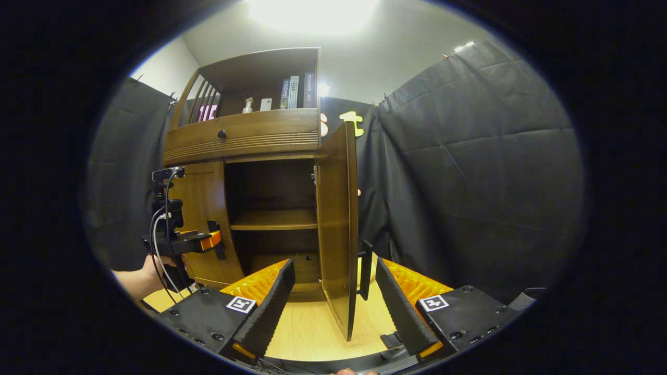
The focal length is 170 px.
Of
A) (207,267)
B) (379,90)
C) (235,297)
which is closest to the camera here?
(235,297)

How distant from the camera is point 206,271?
1.333ft

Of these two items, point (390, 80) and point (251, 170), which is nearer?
point (251, 170)

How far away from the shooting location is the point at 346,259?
21.1 centimetres

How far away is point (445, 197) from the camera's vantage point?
2.264ft

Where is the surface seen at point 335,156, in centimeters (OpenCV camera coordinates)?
(0.1, -5.7, 23.7)

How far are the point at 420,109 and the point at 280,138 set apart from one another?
82.5 centimetres

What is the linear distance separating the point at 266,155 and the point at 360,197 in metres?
0.893

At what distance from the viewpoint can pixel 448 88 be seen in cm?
53.7

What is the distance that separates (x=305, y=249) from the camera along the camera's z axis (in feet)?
2.908

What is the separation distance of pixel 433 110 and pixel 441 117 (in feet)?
0.246

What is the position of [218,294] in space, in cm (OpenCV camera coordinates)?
(-6.9, 7.0, 6.3)

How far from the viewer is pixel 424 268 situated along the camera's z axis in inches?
32.04

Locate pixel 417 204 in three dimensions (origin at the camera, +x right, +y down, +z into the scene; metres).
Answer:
(0.498, 0.089, 0.915)

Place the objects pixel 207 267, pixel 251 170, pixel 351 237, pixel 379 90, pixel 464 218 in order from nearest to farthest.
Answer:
pixel 351 237, pixel 207 267, pixel 464 218, pixel 251 170, pixel 379 90

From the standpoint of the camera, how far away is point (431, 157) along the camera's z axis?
2.469ft

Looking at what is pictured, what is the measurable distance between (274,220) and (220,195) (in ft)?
0.679

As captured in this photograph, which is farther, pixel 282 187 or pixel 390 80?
pixel 390 80

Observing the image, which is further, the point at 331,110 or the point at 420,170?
the point at 331,110

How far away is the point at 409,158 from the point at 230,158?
92.2cm

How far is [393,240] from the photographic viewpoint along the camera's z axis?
1080mm

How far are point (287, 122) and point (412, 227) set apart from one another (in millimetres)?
926

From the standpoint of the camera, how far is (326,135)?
1.152 metres
